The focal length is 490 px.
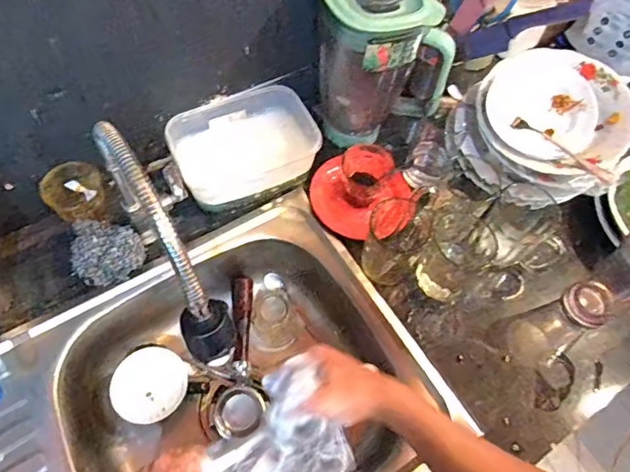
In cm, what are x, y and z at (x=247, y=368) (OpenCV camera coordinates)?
(-9.6, 18.7, 71.9)

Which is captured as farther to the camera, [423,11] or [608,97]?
[608,97]

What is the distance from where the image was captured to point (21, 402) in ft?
1.891

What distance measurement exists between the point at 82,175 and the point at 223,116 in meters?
0.217

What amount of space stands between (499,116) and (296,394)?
1.576 feet

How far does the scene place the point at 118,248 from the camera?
639 mm

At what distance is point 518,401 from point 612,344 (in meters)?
0.168

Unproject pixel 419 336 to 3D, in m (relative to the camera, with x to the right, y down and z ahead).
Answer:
(0.137, 0.129, 0.652)

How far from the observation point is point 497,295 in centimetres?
69.3

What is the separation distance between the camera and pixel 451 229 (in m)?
0.646

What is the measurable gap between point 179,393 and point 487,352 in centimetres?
40.7

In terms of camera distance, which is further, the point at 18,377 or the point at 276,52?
the point at 276,52

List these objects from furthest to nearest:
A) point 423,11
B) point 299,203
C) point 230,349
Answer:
1. point 299,203
2. point 423,11
3. point 230,349

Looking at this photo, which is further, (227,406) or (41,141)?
(227,406)

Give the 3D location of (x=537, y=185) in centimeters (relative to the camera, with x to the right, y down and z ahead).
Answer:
(30.9, -7.2, 68.1)

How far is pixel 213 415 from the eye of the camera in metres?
0.689

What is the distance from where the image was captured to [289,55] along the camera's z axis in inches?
27.11

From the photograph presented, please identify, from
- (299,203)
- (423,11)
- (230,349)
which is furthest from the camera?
(299,203)

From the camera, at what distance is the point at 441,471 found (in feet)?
1.495

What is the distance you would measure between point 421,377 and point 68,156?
1.742ft

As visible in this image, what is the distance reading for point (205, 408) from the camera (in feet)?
2.275

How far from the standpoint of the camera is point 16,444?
1.834 ft

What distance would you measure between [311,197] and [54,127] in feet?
1.147
